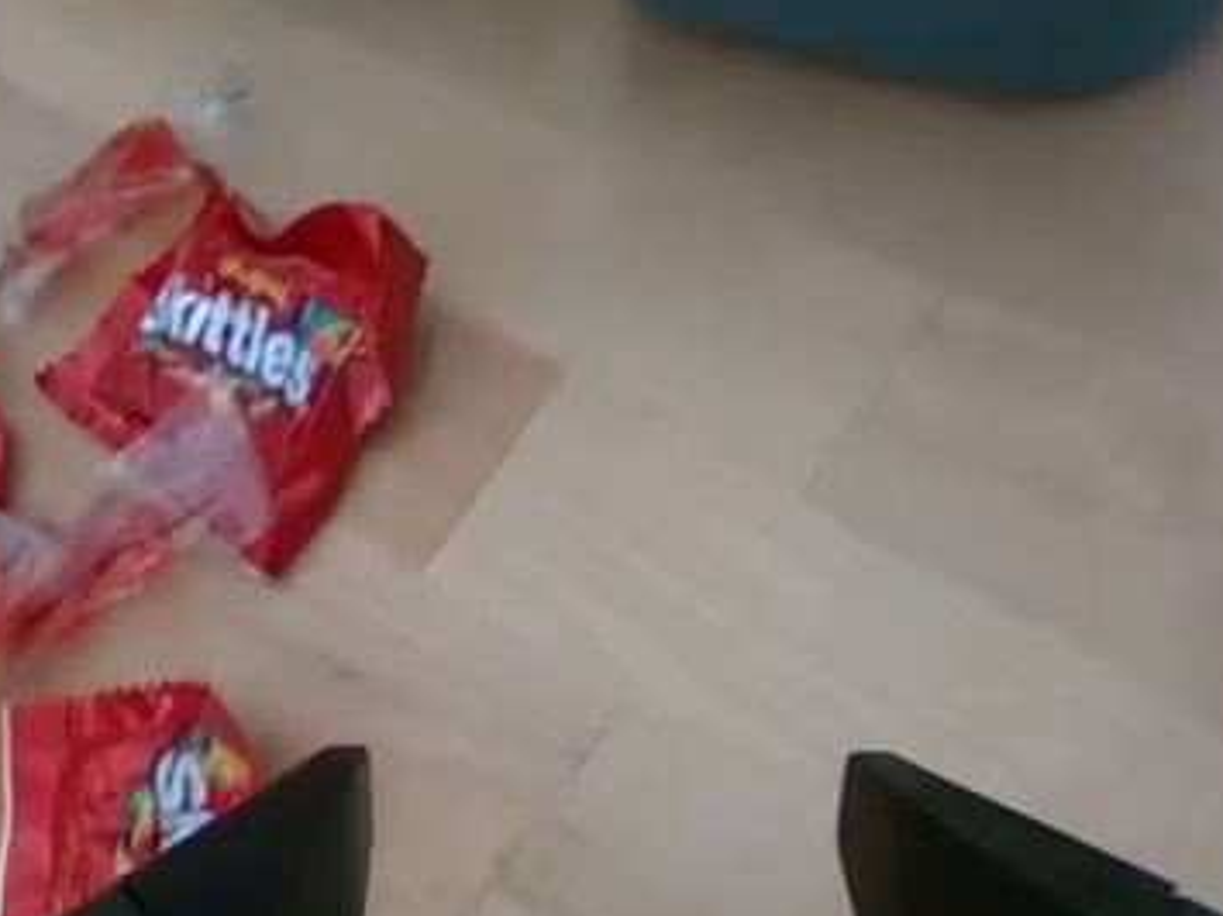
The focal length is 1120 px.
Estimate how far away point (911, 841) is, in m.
0.090
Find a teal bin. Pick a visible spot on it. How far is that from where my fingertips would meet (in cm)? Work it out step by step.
Where the fingertips would meet: at (611, 784), depth ~ 10.9 cm
Teal bin: at (990, 29), depth ~ 18.3 cm
Ahead = object depth - fingertip depth = 18.3 - 10.9 = 7.4 cm
Right of the fingertips ~ 7.0 cm
Down from the fingertips ~ -11.2 cm
Distance = sqrt(ahead**2 + right**2 + down**2) = sqrt(7.4**2 + 7.0**2 + (-11.2)**2) = 15.1 cm
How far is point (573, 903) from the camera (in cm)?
17.9
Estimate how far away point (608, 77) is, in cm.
23.4
